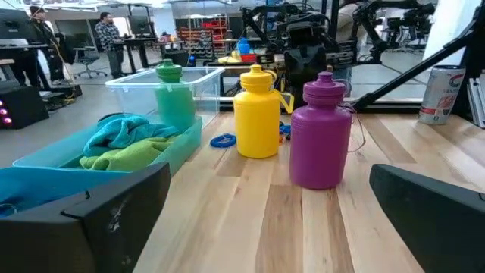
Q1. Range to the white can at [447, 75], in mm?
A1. Seen from the camera, the white can at [447, 75] lies at a depth of 600 mm.

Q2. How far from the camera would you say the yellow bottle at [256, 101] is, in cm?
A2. Relative to the camera, the yellow bottle at [256, 101] sits at a depth of 44.6 cm.

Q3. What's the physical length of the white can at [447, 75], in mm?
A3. The estimate for the length of the white can at [447, 75] is 149 mm.

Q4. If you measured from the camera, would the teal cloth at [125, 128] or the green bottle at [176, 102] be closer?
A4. Between the teal cloth at [125, 128] and the green bottle at [176, 102], the lens is nearest to the teal cloth.

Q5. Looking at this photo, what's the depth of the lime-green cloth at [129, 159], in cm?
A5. The distance from the camera to the lime-green cloth at [129, 159] is 40.1 cm.

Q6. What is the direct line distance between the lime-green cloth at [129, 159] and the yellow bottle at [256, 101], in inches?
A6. A string stretched from the lime-green cloth at [129, 159] to the yellow bottle at [256, 101] would measure 9.4 in.

